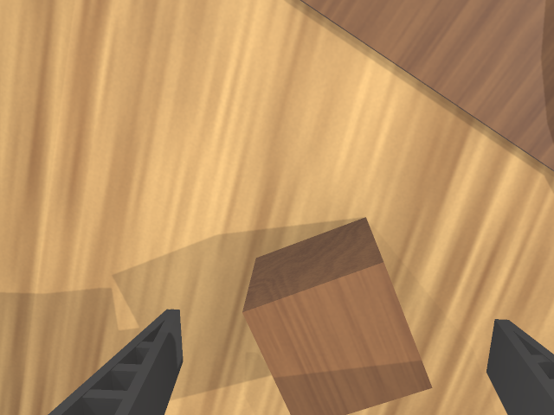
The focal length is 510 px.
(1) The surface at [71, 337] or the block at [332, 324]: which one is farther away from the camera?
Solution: surface at [71, 337]
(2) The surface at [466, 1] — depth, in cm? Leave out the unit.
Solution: 10.1
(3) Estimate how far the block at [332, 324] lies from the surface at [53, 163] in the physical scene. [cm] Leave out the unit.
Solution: 7.3
